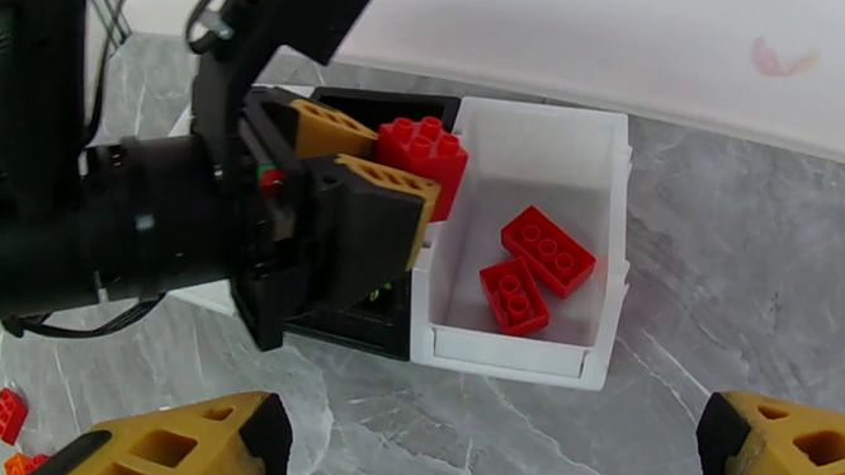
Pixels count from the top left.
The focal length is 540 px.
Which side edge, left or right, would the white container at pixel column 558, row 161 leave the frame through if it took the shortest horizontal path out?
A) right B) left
A
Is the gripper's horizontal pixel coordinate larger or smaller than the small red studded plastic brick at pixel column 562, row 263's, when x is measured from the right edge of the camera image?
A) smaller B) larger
B
